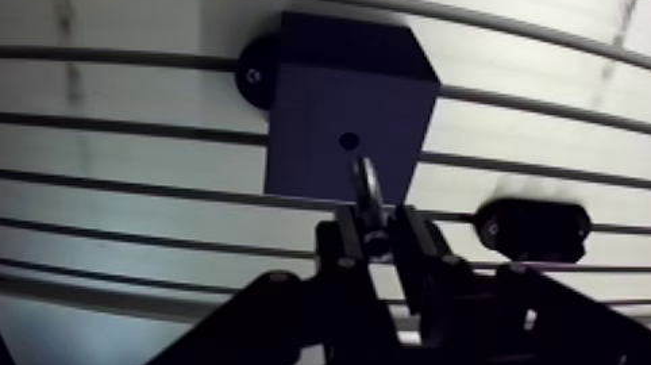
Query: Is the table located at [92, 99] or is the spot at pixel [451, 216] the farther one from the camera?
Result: The spot at pixel [451, 216] is more distant.
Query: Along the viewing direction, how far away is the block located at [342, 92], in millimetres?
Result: About 232 mm.
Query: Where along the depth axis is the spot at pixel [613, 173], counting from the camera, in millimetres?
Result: 362 mm, roughly.
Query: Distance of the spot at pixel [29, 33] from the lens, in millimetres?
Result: Approximately 266 mm.
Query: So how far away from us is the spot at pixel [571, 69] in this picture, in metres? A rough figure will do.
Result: Somewhere near 0.31 m.
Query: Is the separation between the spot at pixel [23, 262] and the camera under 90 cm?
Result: Yes
